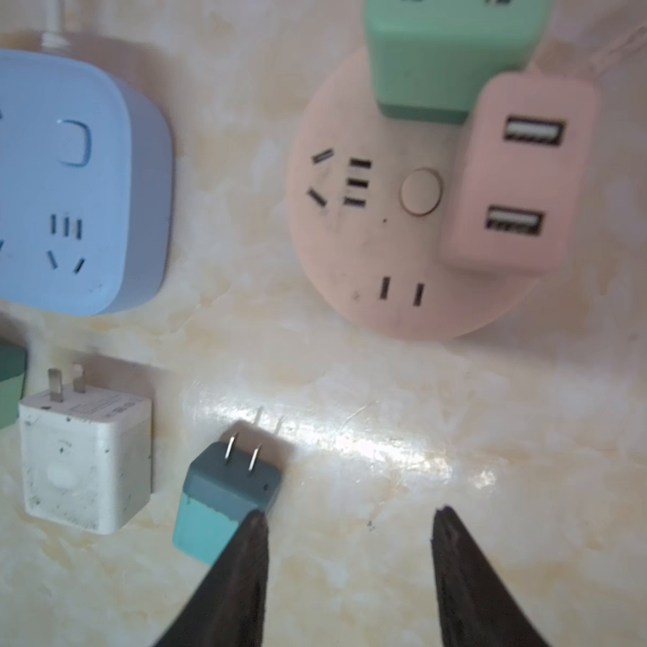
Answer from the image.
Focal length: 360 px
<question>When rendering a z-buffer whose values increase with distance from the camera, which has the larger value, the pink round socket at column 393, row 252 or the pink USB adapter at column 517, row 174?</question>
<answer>the pink round socket</answer>
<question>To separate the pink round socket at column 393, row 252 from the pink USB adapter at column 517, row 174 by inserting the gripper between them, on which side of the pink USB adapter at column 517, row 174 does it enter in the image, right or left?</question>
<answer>left</answer>
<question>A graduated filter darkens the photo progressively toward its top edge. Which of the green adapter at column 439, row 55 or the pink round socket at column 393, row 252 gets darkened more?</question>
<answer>the green adapter</answer>
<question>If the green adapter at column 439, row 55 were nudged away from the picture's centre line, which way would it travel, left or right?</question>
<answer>right</answer>
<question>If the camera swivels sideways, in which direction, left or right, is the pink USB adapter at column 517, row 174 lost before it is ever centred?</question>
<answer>left</answer>
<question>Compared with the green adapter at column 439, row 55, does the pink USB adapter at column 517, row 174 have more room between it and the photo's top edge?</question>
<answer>yes</answer>
